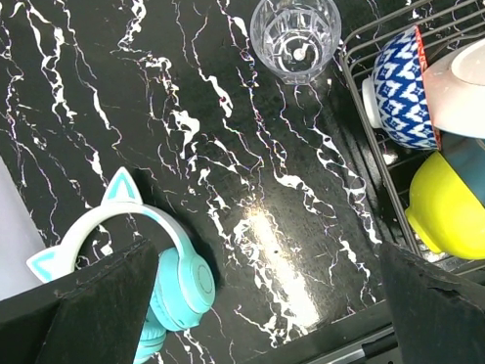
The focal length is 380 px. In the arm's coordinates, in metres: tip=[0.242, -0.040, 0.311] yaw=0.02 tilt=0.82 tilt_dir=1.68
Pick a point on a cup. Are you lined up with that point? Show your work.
Cup: at (295, 28)
Where the gripper would land if lowered vertically: (295, 199)
Offset right in the picture ≈ -0.002 m
Offset up in the picture ≈ 0.195 m
Picture right, in the arm's axes = (cos(yaw), sin(yaw)) = (cos(0.02), sin(0.02)) = (1.000, 0.020)
Picture up, in the arm's axes = (-sin(yaw), cos(yaw)) = (-0.020, 1.000)
Move = offset right × picture right + offset up × picture up = -0.002 × (1.000, 0.020) + 0.195 × (-0.020, 1.000) = (-0.006, 0.195) m
Goal = tip + move = (0.242, -0.040) + (-0.006, 0.195) = (0.236, 0.155) m
Length of the move = √((-0.006)² + 0.195²) = 0.195 m
Lined up (within 0.02 m)? 0.195 ≥ 0.02, so no
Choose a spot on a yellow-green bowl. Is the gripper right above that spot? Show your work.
Yellow-green bowl: at (450, 219)
Where the gripper would land if lowered vertically: (295, 199)
Offset right in the picture ≈ 0.135 m
Offset up in the picture ≈ -0.008 m
Picture right, in the arm's axes = (cos(yaw), sin(yaw)) = (cos(0.02), sin(0.02)) = (1.000, 0.020)
Picture up, in the arm's axes = (-sin(yaw), cos(yaw)) = (-0.020, 1.000)
Move = offset right × picture right + offset up × picture up = 0.135 × (1.000, 0.020) + (-0.008) × (-0.020, 1.000) = (0.135, -0.005) m
Goal = tip + move = (0.242, -0.040) + (0.135, -0.005) = (0.377, -0.045) m
Length of the move = √(0.135² + (-0.005)²) = 0.135 m
Lined up (within 0.02 m)? 0.135 ≥ 0.02, so no
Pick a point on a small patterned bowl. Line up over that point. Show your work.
Small patterned bowl: at (395, 102)
Where the gripper would land if lowered vertically: (295, 199)
Offset right in the picture ≈ 0.086 m
Offset up in the picture ≈ 0.089 m
Picture right, in the arm's axes = (cos(yaw), sin(yaw)) = (cos(0.02), sin(0.02)) = (1.000, 0.020)
Picture up, in the arm's axes = (-sin(yaw), cos(yaw)) = (-0.020, 1.000)
Move = offset right × picture right + offset up × picture up = 0.086 × (1.000, 0.020) + 0.089 × (-0.020, 1.000) = (0.084, 0.091) m
Goal = tip + move = (0.242, -0.040) + (0.084, 0.091) = (0.326, 0.051) m
Length of the move = √(0.084² + 0.091²) = 0.124 m
Lined up to begin with (within 0.02 m)? 0.124 ≥ 0.02, so no
